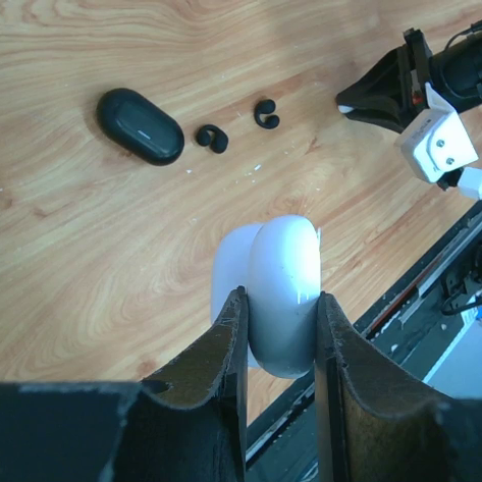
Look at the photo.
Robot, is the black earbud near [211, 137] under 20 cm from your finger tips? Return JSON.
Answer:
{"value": false}
